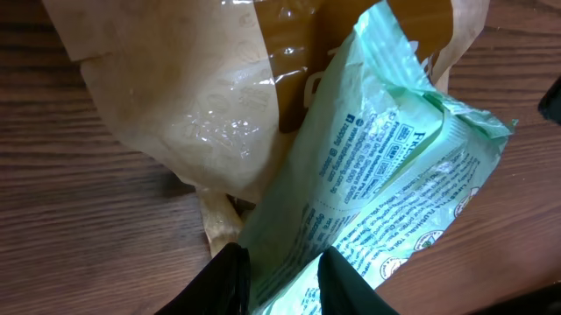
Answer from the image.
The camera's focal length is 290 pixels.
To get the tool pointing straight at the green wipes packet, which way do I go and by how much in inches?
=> right: 1.1 / up: 1.6
